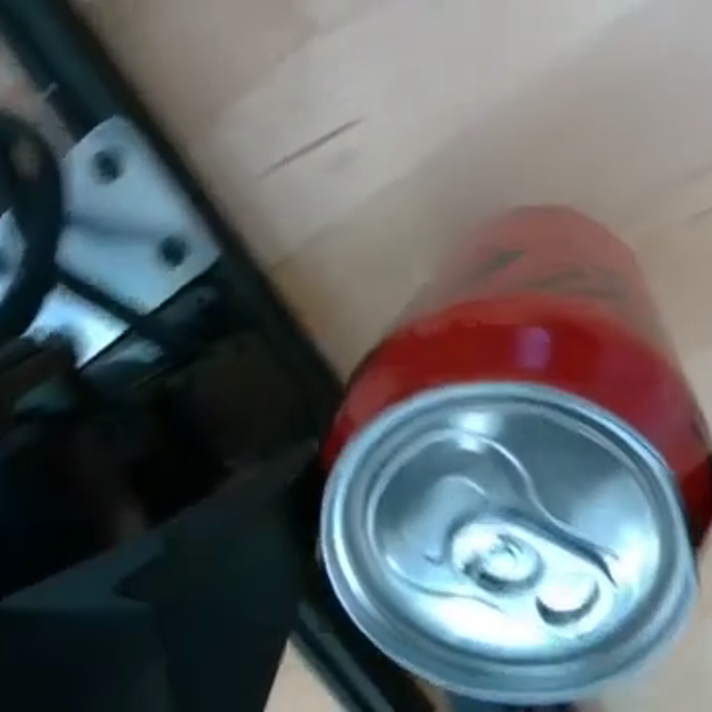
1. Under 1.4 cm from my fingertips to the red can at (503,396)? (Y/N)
N.
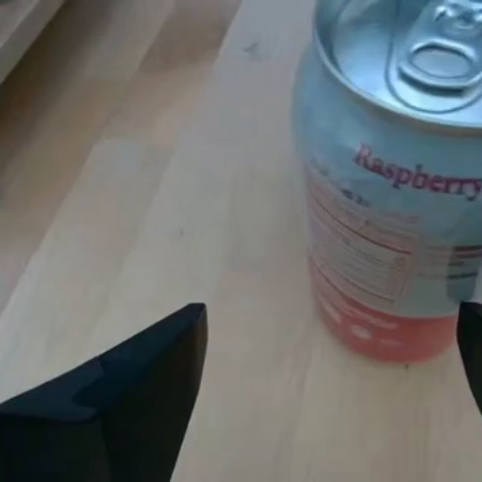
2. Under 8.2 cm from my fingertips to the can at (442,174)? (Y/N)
Y.
